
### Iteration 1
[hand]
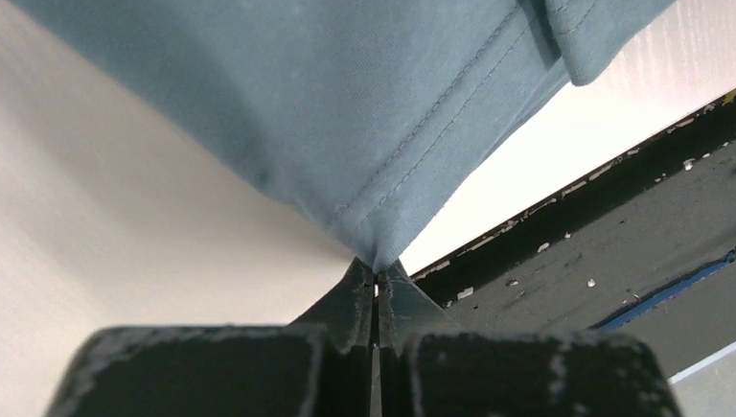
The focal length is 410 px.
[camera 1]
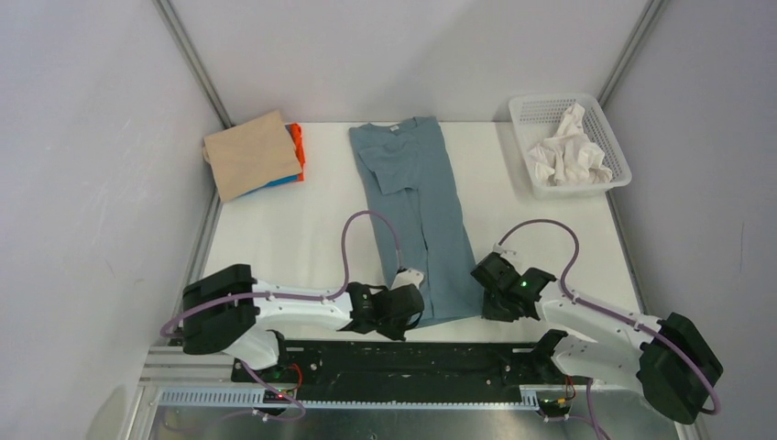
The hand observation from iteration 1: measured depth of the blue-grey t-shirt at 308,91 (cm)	12.0
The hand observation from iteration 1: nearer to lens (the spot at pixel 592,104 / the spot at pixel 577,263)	spot at pixel 592,104

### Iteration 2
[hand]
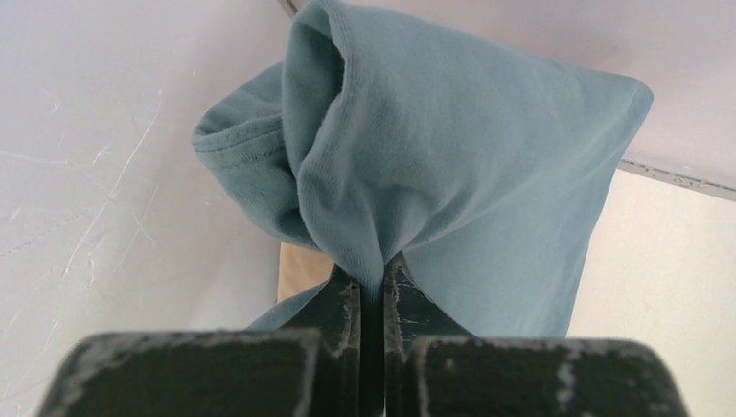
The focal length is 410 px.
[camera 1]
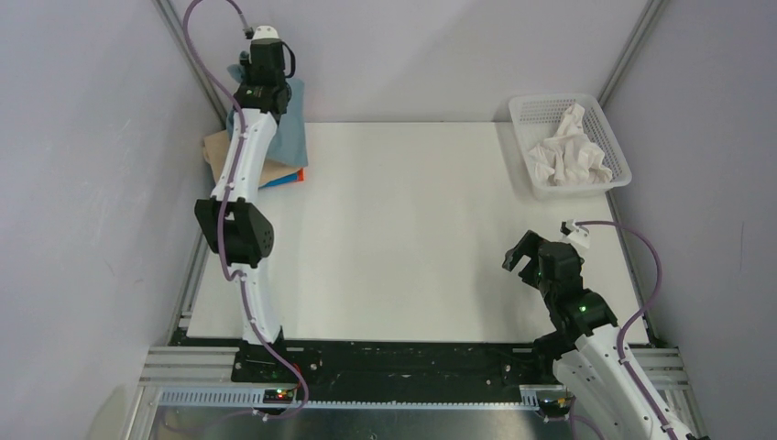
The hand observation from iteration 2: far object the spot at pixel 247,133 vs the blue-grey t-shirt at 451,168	blue-grey t-shirt at 451,168
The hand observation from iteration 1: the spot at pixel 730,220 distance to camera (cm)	17.5
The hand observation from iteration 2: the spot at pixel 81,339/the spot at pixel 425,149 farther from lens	spot at pixel 81,339
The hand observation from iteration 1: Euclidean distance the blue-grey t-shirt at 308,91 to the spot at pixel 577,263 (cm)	13.0
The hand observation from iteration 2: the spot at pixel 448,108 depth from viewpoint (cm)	13.4
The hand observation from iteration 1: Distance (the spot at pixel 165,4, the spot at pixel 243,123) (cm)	3.5
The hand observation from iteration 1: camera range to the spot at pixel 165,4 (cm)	10.6
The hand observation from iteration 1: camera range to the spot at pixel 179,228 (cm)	13.6
